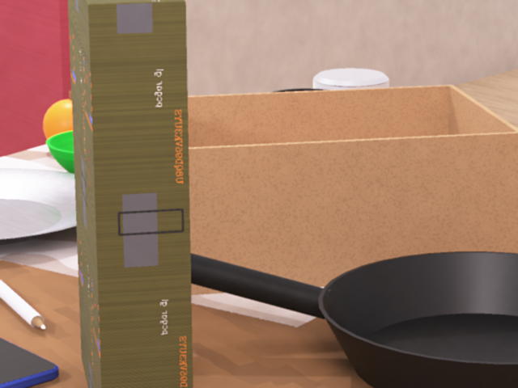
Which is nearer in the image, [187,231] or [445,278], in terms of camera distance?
[187,231]

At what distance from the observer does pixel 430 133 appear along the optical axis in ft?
4.93

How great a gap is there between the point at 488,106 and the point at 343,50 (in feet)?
1.91

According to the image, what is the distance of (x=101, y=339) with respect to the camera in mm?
971

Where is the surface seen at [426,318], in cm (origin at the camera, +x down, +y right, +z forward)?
(9.4, 12.7, 122.7)

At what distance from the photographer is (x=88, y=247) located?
1.02 metres

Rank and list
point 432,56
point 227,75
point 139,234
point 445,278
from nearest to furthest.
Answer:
1. point 139,234
2. point 445,278
3. point 227,75
4. point 432,56

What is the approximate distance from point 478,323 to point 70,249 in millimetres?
389

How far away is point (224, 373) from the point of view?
113.2 centimetres

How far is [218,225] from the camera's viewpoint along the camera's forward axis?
128.5 cm

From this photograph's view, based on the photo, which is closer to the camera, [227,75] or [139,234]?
[139,234]

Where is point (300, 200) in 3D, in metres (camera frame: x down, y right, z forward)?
(0.005, 0.033, 1.292)

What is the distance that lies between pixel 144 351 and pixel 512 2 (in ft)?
18.09

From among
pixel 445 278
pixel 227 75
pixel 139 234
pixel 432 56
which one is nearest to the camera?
pixel 139 234

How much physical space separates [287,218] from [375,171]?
7.9 centimetres

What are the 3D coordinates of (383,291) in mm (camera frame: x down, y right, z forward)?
(73, 93, 1221)

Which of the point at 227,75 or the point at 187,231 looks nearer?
the point at 187,231

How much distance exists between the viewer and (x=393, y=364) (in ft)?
3.48

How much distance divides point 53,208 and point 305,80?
395.9 cm

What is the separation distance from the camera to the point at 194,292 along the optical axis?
129.6cm

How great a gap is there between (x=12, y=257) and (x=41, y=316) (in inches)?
7.22

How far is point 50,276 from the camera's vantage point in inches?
52.96

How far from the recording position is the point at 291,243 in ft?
4.26
